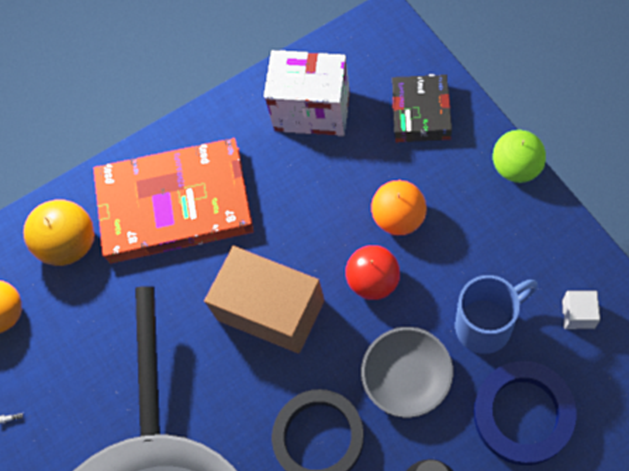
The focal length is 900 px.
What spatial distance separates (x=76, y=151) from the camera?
2.082 m

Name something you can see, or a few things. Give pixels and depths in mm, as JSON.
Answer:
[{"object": "box", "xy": [265, 300], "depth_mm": 1030}]

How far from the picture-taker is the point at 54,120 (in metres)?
2.119

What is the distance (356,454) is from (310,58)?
0.488 meters

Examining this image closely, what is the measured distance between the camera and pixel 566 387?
3.298 feet

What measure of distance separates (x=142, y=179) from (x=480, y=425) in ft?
1.696

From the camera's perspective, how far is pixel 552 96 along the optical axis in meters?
2.019

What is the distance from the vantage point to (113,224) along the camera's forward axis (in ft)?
3.737

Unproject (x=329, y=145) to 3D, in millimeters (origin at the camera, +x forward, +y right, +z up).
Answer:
(1182, 21, 118)

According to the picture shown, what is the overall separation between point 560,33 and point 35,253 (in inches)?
56.25

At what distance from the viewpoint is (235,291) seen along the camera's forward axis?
3.405 ft

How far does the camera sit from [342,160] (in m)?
1.172

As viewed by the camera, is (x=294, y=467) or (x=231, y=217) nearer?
(x=294, y=467)

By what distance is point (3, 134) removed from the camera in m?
2.117

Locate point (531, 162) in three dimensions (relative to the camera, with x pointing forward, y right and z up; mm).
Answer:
(1085, 267, 90)

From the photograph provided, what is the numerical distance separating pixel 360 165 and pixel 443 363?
0.287m
